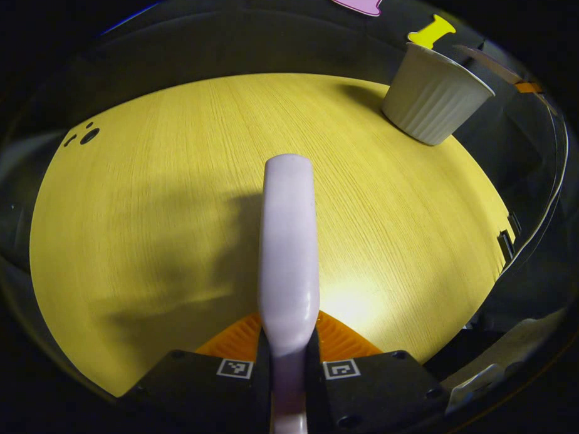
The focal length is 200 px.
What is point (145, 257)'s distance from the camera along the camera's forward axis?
0.140 m

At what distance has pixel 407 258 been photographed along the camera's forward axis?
182 millimetres

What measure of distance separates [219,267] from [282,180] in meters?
0.093

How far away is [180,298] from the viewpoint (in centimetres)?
13.2

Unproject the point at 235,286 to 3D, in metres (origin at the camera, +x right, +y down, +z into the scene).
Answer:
(-0.043, 0.062, 0.145)

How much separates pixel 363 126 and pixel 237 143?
0.198 m

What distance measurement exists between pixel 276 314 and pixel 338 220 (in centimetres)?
12.3

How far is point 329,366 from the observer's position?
0.203ft

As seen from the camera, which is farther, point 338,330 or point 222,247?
point 222,247

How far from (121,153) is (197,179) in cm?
13.7

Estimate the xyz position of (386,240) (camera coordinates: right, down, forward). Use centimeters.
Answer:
(9.9, 2.7, 18.7)

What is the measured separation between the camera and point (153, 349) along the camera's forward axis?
103 millimetres

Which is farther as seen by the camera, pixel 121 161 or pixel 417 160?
pixel 417 160

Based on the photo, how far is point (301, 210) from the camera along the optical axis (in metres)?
0.115

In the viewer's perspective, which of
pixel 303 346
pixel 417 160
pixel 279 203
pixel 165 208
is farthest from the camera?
pixel 417 160

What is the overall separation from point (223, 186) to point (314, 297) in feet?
0.465

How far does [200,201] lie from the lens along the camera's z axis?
0.563ft

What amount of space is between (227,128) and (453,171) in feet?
1.312

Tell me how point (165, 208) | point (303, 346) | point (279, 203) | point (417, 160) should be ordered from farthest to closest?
point (417, 160) > point (165, 208) > point (279, 203) > point (303, 346)

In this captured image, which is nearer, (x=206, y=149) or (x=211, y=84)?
(x=206, y=149)

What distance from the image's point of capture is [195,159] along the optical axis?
190 millimetres

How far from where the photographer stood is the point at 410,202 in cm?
21.7

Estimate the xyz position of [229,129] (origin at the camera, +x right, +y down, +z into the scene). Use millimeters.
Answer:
(-75, -124, 220)
